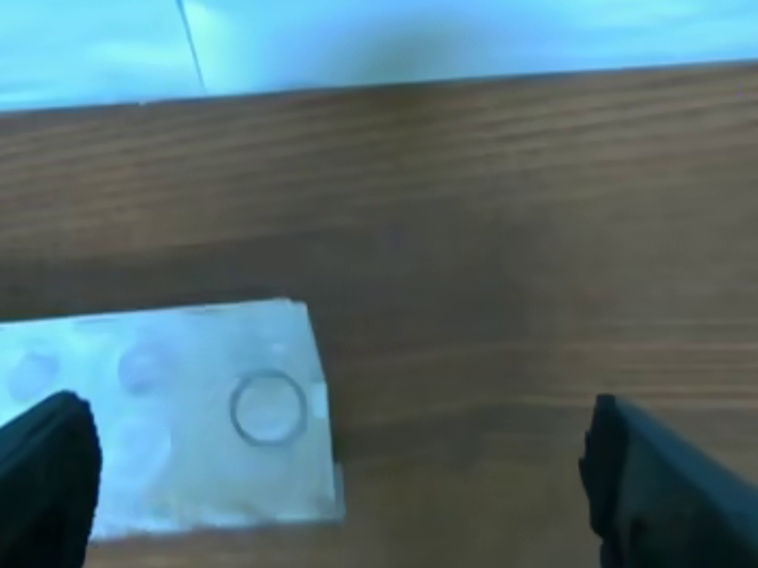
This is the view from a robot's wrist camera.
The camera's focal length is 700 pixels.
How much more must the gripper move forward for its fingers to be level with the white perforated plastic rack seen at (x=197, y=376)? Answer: ~7 centimeters
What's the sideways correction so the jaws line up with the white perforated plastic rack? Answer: left: 5 centimeters
